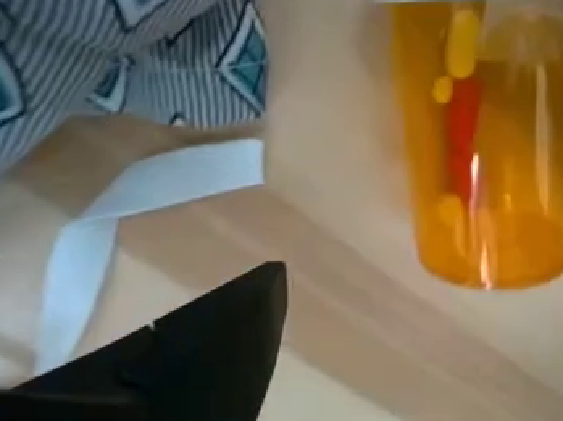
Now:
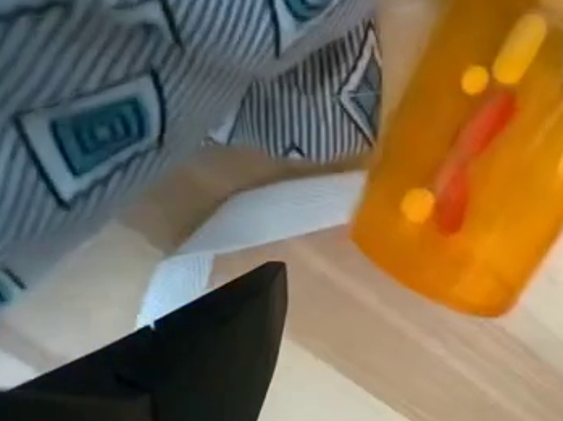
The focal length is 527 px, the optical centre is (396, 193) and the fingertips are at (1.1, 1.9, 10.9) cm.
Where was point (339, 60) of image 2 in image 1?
[217, 34]
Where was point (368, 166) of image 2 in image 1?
[261, 135]
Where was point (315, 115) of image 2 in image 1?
[195, 85]
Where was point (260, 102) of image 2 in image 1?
[141, 73]
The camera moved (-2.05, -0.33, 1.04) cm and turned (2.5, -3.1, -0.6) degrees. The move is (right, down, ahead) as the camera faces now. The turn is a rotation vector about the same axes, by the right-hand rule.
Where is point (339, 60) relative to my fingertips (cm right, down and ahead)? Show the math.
In image 1: (217, 34)
Lens distortion: small
Without the rotation = (217, 34) rotated by (-2.5, 3.1, 0.6) degrees = (252, 60)
Disparity in x = 252 - 339 = -87 px
Pixels from centre = 252 - 396 = -144 px
Depth = (focal length * move right - pixels from centre * move ahead) / disparity = (527 * (-2.05) - (-144) * 1.04) / (-87) = (-1080.35 - (-149.76)) / (-87) = -930.59 / (-87) = 10.7 cm
Right of the camera = (x - centre x) * depth / focal length = (339 - 396) * 10.7 / 527 = -1.2 cm
Down from the camera = (y - centre y) * depth / focal length = (60 - 193) * 10.7 / 527 = -2.7 cm
From the fingertips = (right, down, depth) - fingertips = (-1.2, -2.7, 10.7) - (1.1, 1.9, 10.9) = (-2.3, -4.6, -0.2) cm
If I closed now, would that point be between the fingertips? no
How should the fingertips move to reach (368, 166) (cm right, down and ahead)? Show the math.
In image 1: (261, 135)
Lens distortion: small
Without the rotation = (261, 135) rotated by (-2.5, 3.1, 0.6) degrees = (292, 158)
Disparity in x = 292 - 368 = -76 px
Pixels from centre = 292 - 396 = -104 px
Depth = (focal length * move right - pixels from centre * move ahead) / disparity = (527 * (-2.05) - (-104) * 1.04) / (-76) = (-1080.35 - (-108.16)) / (-76) = -972.19 / (-76) = 12.8 cm
Right of the camera = (x - centre x) * depth / focal length = (368 - 396) * 12.8 / 527 = -0.7 cm
Down from the camera = (y - centre y) * depth / focal length = (166 - 193) * 12.8 / 527 = -0.7 cm
From the fingertips = (right, down, depth) - fingertips = (-0.7, -0.7, 12.8) - (1.1, 1.9, 10.9) = (-1.8, -2.6, 1.9) cm
If I closed now, would that point be between the fingertips? no
